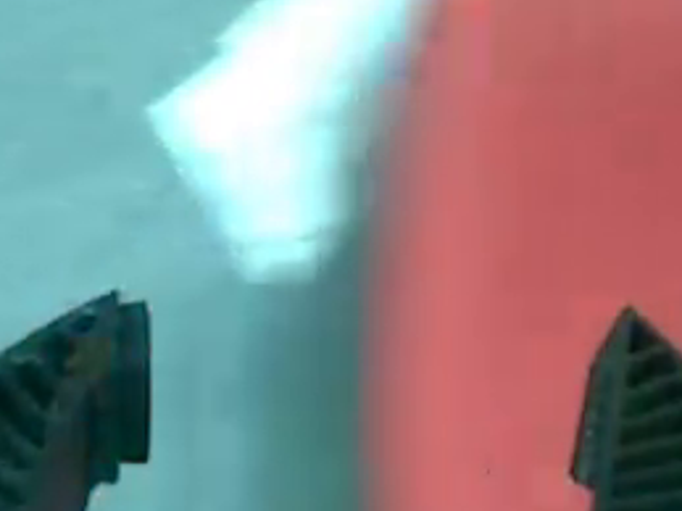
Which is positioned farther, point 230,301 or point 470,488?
point 230,301

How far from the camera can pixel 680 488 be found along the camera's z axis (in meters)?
0.108

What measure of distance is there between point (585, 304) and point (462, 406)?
3.1 cm

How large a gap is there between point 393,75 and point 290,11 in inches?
1.09

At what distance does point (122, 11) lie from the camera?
0.265 meters

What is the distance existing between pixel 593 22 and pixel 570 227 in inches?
1.53

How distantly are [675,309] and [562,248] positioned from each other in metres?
0.024

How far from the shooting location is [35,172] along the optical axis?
0.266m

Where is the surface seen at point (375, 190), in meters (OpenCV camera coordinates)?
(0.008, -0.015, 0.277)

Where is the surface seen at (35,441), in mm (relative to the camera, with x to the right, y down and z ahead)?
(-27, 17, 107)

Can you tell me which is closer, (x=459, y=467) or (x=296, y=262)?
(x=459, y=467)

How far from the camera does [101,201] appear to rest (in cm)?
26.8

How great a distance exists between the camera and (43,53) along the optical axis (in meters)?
0.263

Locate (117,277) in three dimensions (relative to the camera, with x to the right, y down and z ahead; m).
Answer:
(-0.051, 0.005, 0.270)

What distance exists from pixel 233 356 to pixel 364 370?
3.1 cm

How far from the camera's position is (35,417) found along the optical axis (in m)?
0.109

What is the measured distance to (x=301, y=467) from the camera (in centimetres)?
28.2

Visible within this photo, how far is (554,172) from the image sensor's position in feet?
0.760

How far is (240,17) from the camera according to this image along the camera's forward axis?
0.879ft

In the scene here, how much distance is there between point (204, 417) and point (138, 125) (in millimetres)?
69
